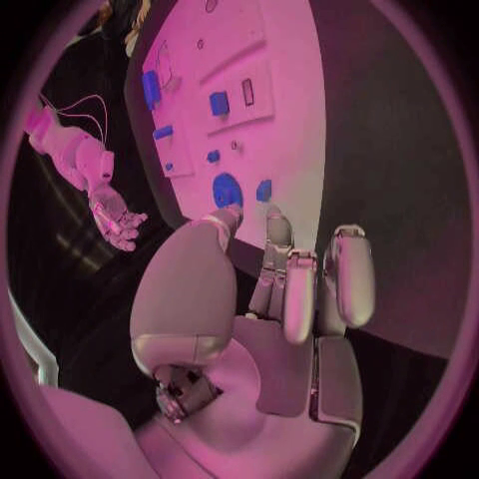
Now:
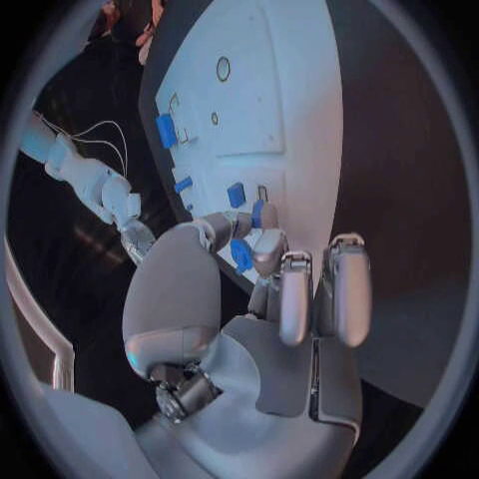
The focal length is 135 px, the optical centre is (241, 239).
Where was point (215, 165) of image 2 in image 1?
[197, 93]
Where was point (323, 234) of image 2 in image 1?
[317, 106]
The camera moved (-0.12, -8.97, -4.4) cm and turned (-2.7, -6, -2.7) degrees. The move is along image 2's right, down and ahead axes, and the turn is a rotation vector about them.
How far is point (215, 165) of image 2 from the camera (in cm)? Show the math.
In image 1: (197, 93)
Lens distortion: too large to triangulate
Depth by eye ≈ 18.9 cm
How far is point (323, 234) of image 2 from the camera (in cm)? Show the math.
In image 1: (317, 106)
Lens distortion: too large to triangulate
Depth by eye ≈ 11.8 cm
